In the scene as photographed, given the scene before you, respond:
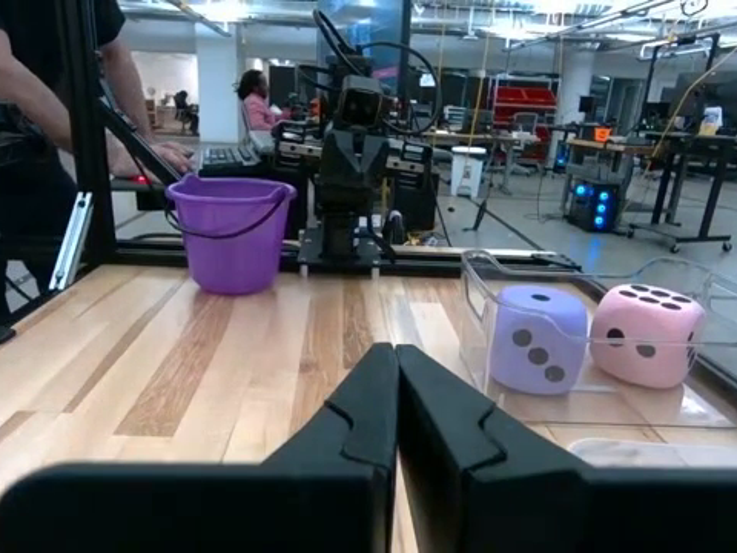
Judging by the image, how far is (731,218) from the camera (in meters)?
5.461

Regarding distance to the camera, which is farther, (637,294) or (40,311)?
(40,311)

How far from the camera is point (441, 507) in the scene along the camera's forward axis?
71mm

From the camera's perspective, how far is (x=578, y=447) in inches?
15.67

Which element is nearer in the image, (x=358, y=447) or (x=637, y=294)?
(x=358, y=447)

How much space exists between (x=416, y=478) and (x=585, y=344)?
15.70 inches

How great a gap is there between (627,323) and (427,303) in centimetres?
25.4

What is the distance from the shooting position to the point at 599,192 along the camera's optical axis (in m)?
4.977

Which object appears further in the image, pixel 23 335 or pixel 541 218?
pixel 541 218

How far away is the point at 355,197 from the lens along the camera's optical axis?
0.718m

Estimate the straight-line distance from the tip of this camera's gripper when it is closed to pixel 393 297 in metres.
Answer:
0.583

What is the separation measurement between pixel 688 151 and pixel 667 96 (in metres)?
0.849

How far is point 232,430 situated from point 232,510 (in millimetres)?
383

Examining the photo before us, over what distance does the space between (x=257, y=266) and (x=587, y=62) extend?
5557 mm

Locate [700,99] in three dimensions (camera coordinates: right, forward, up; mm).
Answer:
(2820, 4333, 1506)

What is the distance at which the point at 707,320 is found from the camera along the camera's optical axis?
51.0 centimetres

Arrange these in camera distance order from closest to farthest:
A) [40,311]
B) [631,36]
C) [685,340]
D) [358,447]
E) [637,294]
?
[358,447] → [685,340] → [637,294] → [40,311] → [631,36]

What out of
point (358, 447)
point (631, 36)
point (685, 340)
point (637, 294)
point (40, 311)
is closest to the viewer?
point (358, 447)

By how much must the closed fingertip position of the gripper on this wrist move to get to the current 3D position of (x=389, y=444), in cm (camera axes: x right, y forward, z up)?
(-0.4, -4.5, -0.2)

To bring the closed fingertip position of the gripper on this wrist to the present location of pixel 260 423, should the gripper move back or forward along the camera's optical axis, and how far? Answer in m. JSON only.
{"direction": "forward", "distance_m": 0.292}

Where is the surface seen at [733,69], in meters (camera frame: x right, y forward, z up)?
(3.090, 4.340, 1.752)

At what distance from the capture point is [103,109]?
675 millimetres

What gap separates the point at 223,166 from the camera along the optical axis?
1.174 m

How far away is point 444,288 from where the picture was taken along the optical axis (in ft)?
2.428

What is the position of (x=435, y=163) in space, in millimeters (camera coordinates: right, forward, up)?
(86, 654, 146)

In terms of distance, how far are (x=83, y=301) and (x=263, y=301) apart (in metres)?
0.220

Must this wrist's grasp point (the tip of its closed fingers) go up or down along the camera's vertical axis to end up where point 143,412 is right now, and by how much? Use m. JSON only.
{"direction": "down", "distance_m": 0.093}
